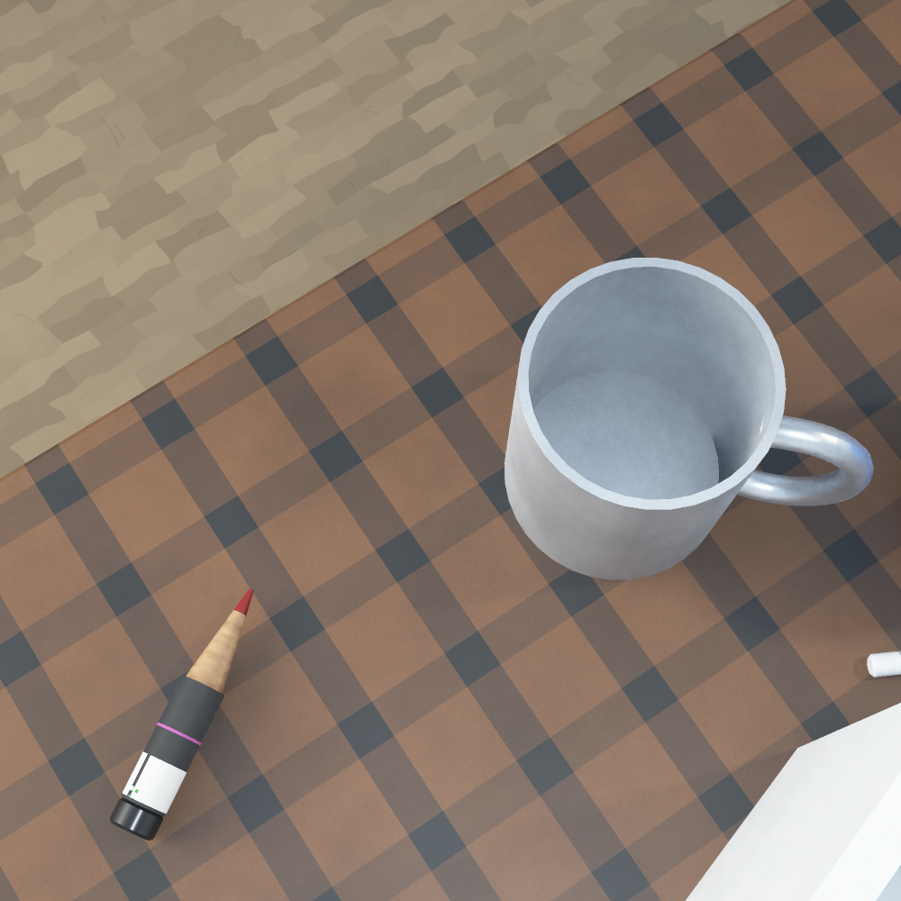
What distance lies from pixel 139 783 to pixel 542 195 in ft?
0.836

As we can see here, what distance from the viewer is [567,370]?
1.694 feet

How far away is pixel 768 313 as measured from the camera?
0.542 m

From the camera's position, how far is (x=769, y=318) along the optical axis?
541 millimetres

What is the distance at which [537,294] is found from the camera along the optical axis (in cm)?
54.3

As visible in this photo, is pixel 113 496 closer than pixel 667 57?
Yes

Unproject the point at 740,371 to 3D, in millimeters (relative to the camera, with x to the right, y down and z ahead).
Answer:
(91, -25, 468)

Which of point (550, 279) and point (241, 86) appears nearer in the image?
point (550, 279)

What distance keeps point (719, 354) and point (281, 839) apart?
212mm

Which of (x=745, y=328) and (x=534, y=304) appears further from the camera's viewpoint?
(x=534, y=304)

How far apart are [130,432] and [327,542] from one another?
0.267 feet

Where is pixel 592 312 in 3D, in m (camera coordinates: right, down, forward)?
(0.045, -0.044, 0.470)

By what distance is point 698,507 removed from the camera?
0.428 metres

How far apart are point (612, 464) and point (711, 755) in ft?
0.342

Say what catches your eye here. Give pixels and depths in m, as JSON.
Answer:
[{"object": "marker", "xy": [179, 732], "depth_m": 0.481}]

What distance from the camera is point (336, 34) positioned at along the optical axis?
4.834 feet

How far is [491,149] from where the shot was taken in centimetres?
143.8

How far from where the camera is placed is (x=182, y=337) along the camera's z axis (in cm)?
137.9
